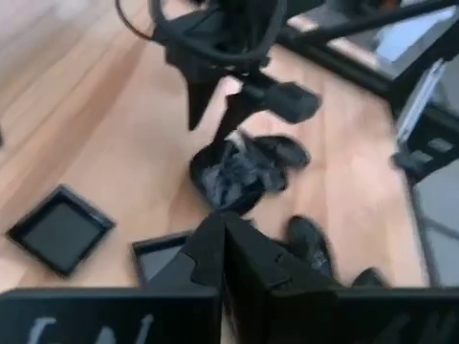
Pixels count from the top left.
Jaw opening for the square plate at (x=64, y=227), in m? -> Approximately 0.060m
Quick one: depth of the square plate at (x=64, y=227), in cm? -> Approximately 26.4cm
